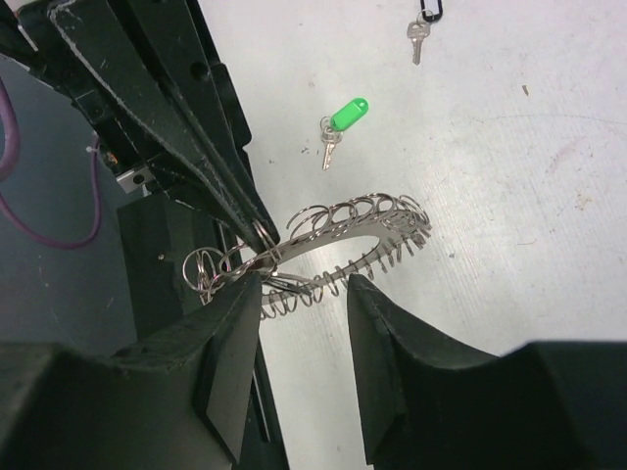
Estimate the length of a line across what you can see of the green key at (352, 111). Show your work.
True size ≈ 4.9 cm
Edges: (332, 128), (366, 101)
Apparent size = √((366 − 332)² + (128 − 101)²) = 43 px
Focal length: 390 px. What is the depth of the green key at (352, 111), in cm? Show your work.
Depth = focal length × true size ÷ apparent size = 390 × 4.9 ÷ 43 = 44.4 cm
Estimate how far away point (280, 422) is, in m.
0.410
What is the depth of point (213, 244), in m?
0.467
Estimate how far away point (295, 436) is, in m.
0.402
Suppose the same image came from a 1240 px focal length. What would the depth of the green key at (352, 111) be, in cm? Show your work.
Depth = focal length × true size ÷ apparent size = 1240 × 4.9 ÷ 43 = 141.3 cm
